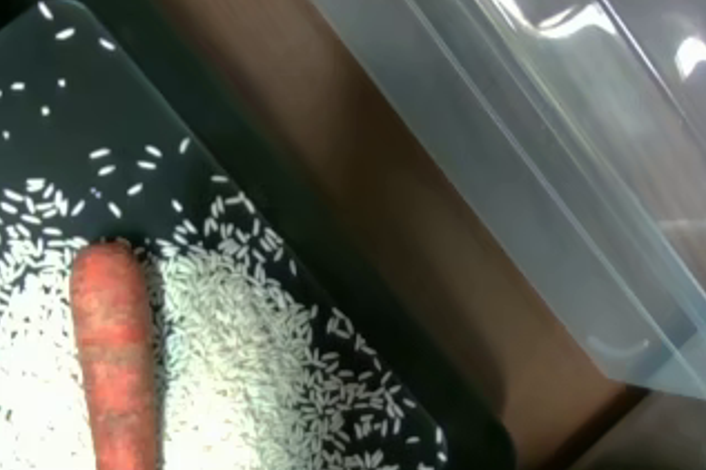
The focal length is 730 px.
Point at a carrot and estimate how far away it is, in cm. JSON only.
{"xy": [108, 284], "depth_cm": 25.3}
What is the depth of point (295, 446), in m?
0.293
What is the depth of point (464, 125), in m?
0.266
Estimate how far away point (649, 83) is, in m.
0.333
